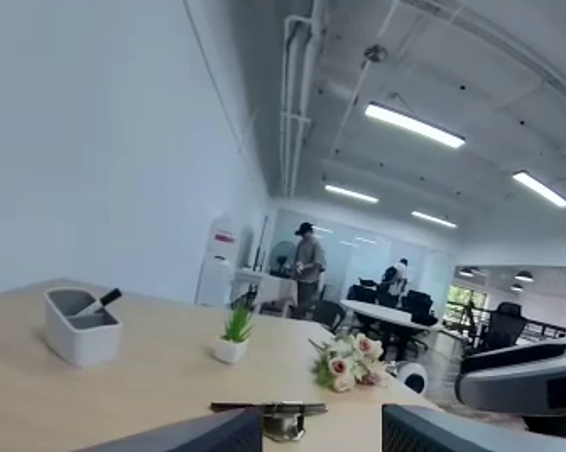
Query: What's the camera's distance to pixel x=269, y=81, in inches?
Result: approx. 139.7in
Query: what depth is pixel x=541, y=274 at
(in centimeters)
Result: approx. 358.0cm
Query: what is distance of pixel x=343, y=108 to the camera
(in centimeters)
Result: approx. 418.5cm
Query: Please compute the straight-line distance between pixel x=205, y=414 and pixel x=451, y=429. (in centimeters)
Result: approx. 33.2cm
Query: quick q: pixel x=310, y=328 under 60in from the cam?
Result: yes
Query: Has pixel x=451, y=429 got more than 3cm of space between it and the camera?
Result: yes
